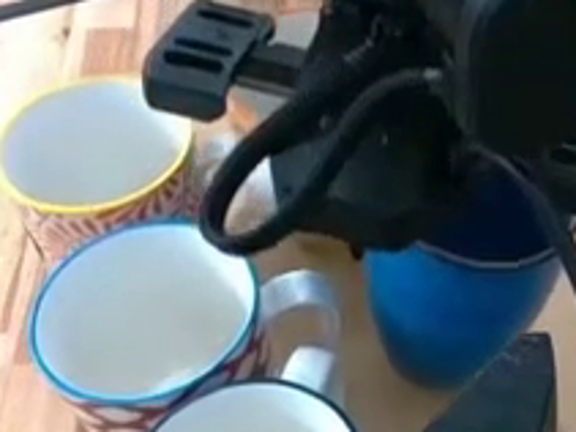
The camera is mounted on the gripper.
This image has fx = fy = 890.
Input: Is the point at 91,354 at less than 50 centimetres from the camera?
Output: Yes
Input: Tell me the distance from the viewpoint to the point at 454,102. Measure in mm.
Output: Approx. 222 millimetres
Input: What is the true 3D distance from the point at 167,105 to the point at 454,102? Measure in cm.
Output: Approx. 15.3 centimetres
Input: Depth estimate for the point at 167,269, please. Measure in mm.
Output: Approx. 382 millimetres
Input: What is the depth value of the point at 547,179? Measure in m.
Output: Approx. 0.310 metres
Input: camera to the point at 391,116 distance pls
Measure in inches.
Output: Approx. 11.1 inches
